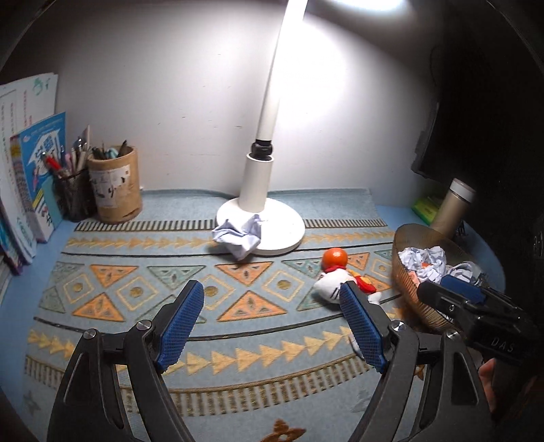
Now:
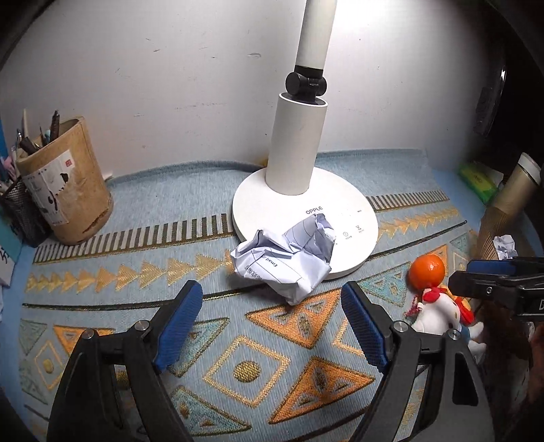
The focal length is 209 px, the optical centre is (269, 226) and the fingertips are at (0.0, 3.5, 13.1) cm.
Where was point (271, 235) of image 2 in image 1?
[232, 223]
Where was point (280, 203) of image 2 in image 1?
[245, 216]
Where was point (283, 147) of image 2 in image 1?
[247, 184]
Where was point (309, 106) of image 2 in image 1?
[261, 161]
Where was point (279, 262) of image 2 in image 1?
[235, 237]
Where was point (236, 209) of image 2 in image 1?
[218, 217]
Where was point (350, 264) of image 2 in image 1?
[276, 247]
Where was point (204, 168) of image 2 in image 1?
[202, 194]
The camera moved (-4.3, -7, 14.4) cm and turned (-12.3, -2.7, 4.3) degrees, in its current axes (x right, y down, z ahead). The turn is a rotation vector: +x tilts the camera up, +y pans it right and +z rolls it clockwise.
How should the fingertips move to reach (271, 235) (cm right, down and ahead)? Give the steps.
Match in image 1: (232, 223)
Lens distortion: small
Without the rotation = (232, 223) rotated by (12.3, 2.7, -4.3) degrees = (239, 180)
Shift in y = 180 − 235 = -55 px
Pixels from centre = 180 − 226 = -46 px
Depth = (focal length × move down − pixels from centre × move ahead) / shift = (209 × (-7) − (-46) × 14.4) / (-55) = (-1463 − (-662.4)) / (-55) = -800.6 / (-55) = 14.6 cm
Right of the camera = (x − centre x) × depth / focal length = (271 − 269) × 14.6 / 209 = 0.1 cm
Down from the camera = (y − centre y) × depth / focal length = (235 − 226) × 14.6 / 209 = 0.6 cm
Offset = (right, down, depth) − fingertips = (0.1, 0.6, 14.6) − (0.0, 3.5, 13.1) = (0.1, -2.9, 1.5) cm
Is that point where the fingertips would close? no
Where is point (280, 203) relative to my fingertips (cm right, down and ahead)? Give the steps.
Match in image 1: (245, 216)
Lens distortion: small
Without the rotation = (245, 216) rotated by (12.3, 2.7, -4.3) degrees = (252, 172)
Shift in y = 172 − 203 = -31 px
Pixels from centre = 172 − 226 = -54 px
Depth = (focal length × move down − pixels from centre × move ahead) / shift = (209 × (-7) − (-54) × 14.4) / (-31) = (-1463 − (-777.6)) / (-31) = -685.4 / (-31) = 22.1 cm
Right of the camera = (x − centre x) × depth / focal length = (280 − 269) × 22.1 / 209 = 1.2 cm
Down from the camera = (y − centre y) × depth / focal length = (203 − 226) × 22.1 / 209 = -2.4 cm
Offset = (right, down, depth) − fingertips = (1.2, -2.4, 22.1) − (0.0, 3.5, 13.1) = (1.2, -5.9, 9.0) cm
Is that point where the fingertips would close? no
